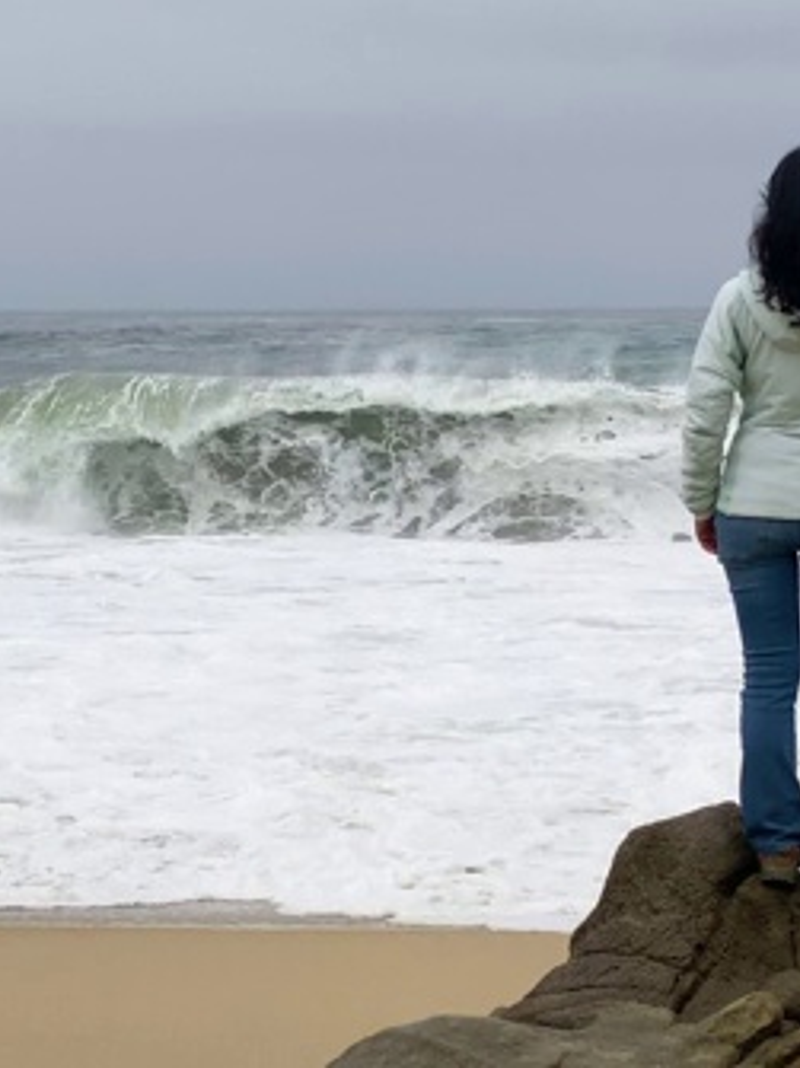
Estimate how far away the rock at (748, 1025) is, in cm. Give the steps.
Edge pixels: (714, 1047), (777, 996)
Actual span ≈ 14.2 cm
Span in pixels = √((777 − 714)² + (1047 − 996)²) = 81 px
Focal length ≈ 2010 px
Depth = focal length × actual span ÷ span in pixels = 2010 × 14.2 ÷ 81 = 352.4 cm
